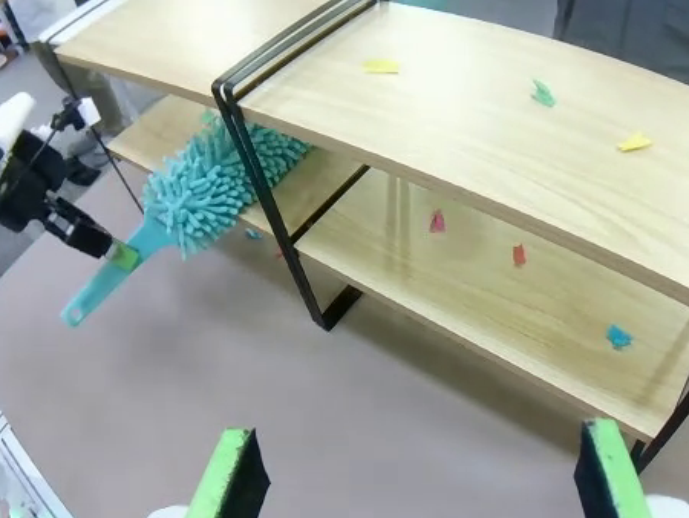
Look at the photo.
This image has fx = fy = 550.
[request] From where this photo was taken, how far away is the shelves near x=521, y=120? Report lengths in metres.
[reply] 0.368 metres from the camera.
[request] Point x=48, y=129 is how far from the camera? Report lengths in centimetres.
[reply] Point x=48, y=129 sits about 47.8 centimetres away.
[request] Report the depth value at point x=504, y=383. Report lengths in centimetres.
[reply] Its depth is about 60.0 centimetres.
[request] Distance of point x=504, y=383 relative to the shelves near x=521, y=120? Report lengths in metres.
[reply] Approximately 0.339 metres.
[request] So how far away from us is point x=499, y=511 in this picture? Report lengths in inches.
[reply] 20.1 inches from the camera.
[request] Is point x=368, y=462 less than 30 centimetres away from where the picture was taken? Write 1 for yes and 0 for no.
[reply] 0
